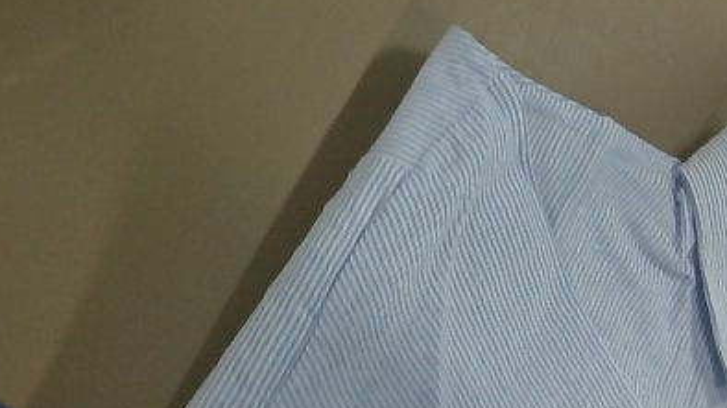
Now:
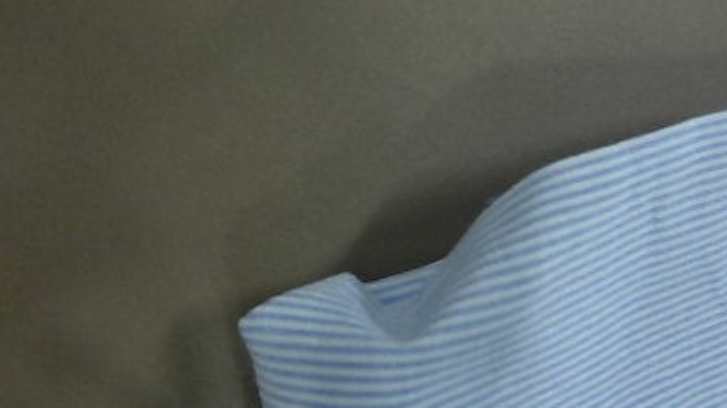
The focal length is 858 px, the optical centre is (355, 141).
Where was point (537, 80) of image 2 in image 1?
out of view
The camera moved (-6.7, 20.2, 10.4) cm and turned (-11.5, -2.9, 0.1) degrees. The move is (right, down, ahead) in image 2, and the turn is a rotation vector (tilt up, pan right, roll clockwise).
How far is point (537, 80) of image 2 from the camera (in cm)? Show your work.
In image 1: out of view, so can't triangulate
Depth by eye ≈ 19.8 cm
